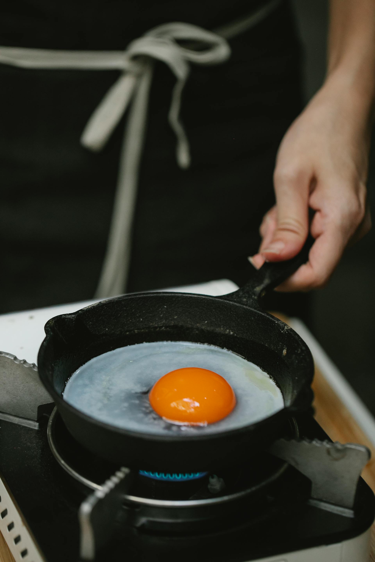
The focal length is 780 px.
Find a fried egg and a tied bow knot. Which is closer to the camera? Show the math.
Fried egg: pixel (155, 382), depth ≈ 47.6 cm
Tied bow knot: pixel (143, 71), depth ≈ 67.6 cm
Depths: 47.6 < 67.6
Closer to the camera: fried egg
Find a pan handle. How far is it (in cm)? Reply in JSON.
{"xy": [269, 278], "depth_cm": 52.3}
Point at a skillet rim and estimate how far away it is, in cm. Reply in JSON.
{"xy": [170, 437], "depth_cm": 36.9}
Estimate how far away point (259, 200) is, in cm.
77.4
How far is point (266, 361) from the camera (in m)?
0.483
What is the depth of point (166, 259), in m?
0.763
